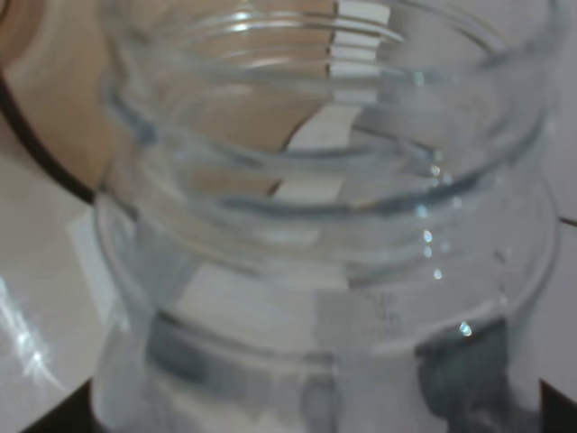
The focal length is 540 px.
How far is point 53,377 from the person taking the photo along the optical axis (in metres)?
0.207

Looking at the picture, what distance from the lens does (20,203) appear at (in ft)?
0.576

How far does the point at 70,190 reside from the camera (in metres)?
0.191

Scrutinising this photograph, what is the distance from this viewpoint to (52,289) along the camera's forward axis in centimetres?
19.5

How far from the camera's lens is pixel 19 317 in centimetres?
18.7

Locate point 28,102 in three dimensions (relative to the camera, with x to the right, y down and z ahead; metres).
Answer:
(-0.080, -0.037, 0.170)

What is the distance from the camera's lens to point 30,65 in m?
0.168

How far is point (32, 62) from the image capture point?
168 mm

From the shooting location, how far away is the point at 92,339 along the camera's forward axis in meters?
0.218

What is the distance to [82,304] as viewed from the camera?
8.19 inches
